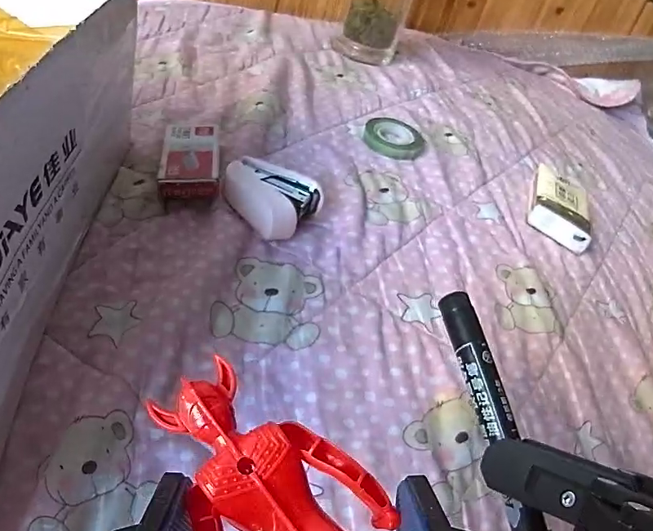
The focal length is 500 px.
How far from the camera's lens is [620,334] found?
0.327m

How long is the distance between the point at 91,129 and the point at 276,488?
0.693 ft

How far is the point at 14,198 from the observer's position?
165mm

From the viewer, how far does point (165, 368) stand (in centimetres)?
22.2

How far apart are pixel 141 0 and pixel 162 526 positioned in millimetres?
630

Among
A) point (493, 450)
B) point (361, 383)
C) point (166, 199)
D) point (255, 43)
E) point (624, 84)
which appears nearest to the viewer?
point (493, 450)

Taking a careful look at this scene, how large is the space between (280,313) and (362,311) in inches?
1.83

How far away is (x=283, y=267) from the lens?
28.6 centimetres

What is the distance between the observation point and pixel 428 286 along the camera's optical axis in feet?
1.005

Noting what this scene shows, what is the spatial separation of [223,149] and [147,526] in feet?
0.970

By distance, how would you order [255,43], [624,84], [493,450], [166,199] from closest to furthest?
1. [493,450]
2. [166,199]
3. [255,43]
4. [624,84]

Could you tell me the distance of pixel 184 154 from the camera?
31.2 cm

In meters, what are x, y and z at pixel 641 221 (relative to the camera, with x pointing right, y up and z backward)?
(0.340, 0.062, -0.471)

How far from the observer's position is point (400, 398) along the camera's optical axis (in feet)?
0.809

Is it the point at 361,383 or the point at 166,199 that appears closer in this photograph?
the point at 361,383

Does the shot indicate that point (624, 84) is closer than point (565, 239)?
No

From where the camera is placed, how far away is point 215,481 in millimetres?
103

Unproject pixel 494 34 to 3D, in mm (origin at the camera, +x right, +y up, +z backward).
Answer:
(246, 347, -662)

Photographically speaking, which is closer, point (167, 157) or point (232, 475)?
point (232, 475)

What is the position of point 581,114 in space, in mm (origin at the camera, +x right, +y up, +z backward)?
(363, 229, -637)

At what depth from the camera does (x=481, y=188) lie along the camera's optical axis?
1.310ft

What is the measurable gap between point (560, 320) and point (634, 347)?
7.1 cm

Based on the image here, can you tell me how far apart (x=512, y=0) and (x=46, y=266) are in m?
0.698
